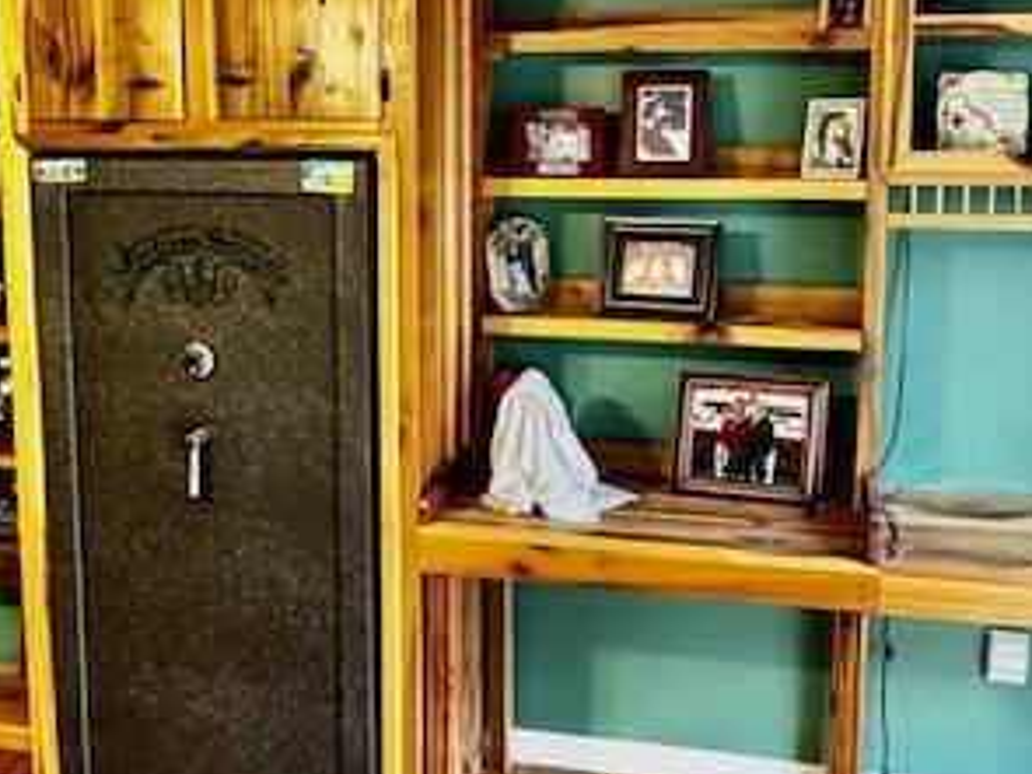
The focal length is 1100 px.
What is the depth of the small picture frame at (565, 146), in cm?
259.8
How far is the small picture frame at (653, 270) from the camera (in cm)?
257.4
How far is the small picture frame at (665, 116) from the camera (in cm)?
253.7
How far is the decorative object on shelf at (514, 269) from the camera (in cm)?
264.1
